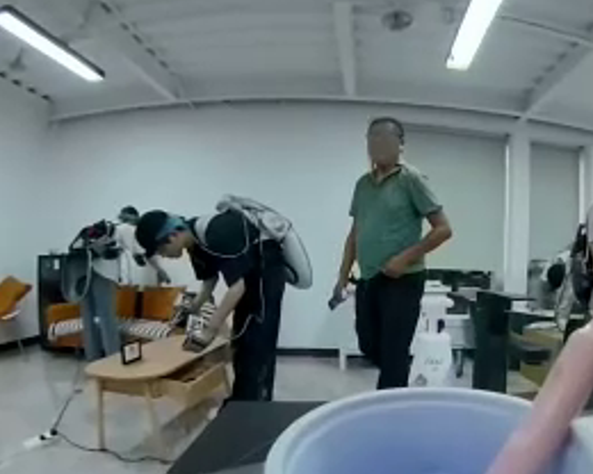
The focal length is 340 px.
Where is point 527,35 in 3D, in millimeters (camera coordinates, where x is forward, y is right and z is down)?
(2252, 1728, -1774)

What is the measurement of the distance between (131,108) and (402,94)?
10.214ft

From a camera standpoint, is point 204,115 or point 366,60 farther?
point 204,115

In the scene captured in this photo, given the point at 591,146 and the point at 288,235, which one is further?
the point at 591,146

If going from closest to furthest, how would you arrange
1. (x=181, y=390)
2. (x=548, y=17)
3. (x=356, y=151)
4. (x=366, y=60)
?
(x=181, y=390), (x=548, y=17), (x=366, y=60), (x=356, y=151)

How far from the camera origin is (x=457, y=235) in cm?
356.7

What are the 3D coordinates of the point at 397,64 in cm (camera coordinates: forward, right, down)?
(318.3, 88.4, -171.7)

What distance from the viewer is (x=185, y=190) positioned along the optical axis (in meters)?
3.980

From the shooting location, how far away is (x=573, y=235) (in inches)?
128.66

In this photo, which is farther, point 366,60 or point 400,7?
point 366,60

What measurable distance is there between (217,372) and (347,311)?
1503 mm

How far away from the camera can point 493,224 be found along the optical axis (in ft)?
11.498

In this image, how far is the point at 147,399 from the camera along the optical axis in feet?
5.431

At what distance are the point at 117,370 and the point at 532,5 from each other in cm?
346.0

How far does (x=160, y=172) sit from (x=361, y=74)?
2.387 metres

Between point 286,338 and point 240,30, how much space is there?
9.648 ft

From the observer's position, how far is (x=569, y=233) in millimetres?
3282

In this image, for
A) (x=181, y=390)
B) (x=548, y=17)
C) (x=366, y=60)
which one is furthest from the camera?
(x=366, y=60)

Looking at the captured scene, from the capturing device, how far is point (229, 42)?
10.341ft

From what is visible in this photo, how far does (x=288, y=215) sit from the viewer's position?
148.87 inches

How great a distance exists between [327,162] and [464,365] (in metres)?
2.575

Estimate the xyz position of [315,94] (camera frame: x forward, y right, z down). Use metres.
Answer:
(3.655, 0.145, -1.498)

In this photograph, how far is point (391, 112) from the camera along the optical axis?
3.731 metres
